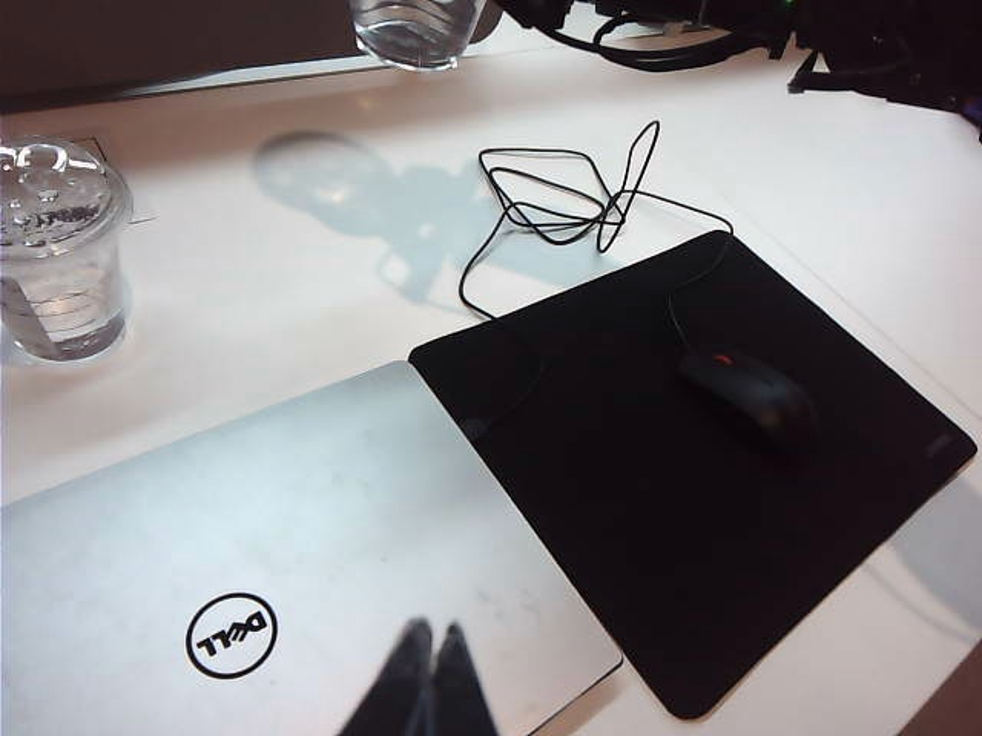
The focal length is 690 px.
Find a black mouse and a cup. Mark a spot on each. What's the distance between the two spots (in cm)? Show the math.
Black mouse: pixel (734, 376), depth ≈ 50.8 cm
Cup: pixel (66, 203), depth ≈ 36.4 cm
Offset in the image plane ≈ 40.5 cm
Depth offset = 50.8 - 36.4 = 14.4 cm
Distance = sqrt(offset in the image plane^2 + depth offset^2) = sqrt(40.5^2 + 14.4^2) = 43.0 cm
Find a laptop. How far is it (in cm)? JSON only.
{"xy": [226, 581], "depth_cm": 34.8}
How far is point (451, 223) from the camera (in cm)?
59.4
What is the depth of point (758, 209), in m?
0.714
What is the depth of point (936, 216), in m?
0.787
